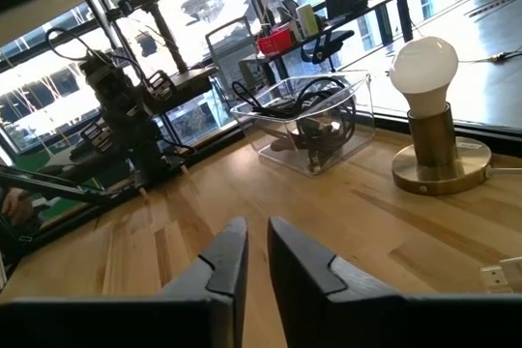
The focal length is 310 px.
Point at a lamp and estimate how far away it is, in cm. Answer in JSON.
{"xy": [441, 164], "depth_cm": 33.8}
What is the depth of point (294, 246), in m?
0.081
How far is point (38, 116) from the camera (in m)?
3.148
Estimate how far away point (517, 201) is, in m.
0.281
